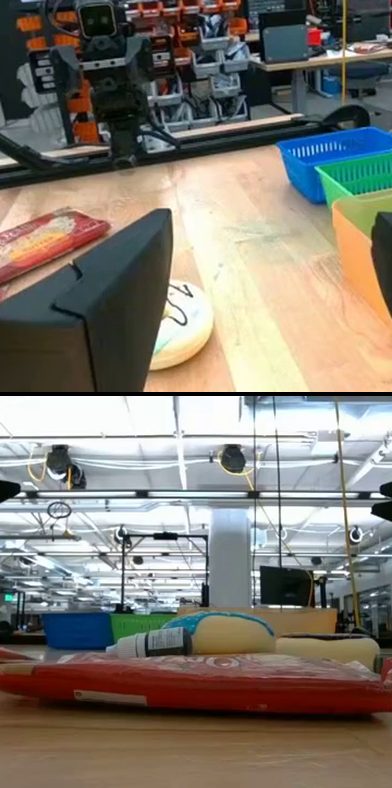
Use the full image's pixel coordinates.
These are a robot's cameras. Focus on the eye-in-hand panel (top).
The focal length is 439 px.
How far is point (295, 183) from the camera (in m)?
0.579
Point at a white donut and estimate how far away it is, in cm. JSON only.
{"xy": [179, 316], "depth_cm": 32.8}
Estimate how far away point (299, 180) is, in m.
0.564
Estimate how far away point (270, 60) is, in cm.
228.9
